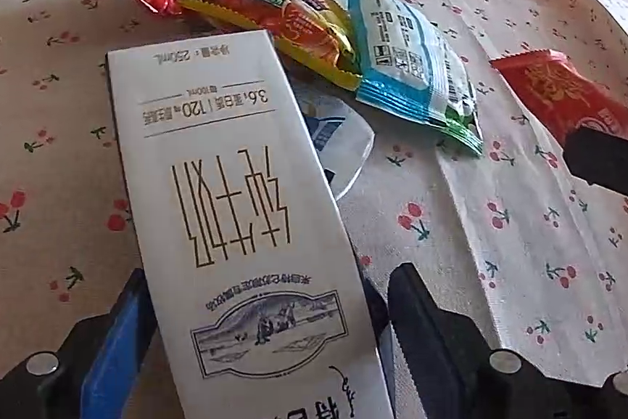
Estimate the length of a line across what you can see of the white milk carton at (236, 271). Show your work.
Physical size ≈ 5.3 cm
Edges: (151, 297), (348, 237)
Size in the image = √((348 − 151)² + (297 − 237)²) = 206 px
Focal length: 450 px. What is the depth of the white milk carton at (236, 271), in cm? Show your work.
Depth = focal length × physical size ÷ size in the image = 450 × 5.3 ÷ 206 = 11.6 cm
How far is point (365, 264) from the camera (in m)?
0.155
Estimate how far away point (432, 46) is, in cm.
21.3
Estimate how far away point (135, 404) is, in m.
0.111
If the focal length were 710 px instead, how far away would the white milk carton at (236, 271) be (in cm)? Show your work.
Depth = focal length × physical size ÷ size in the image = 710 × 5.3 ÷ 206 = 18.3 cm
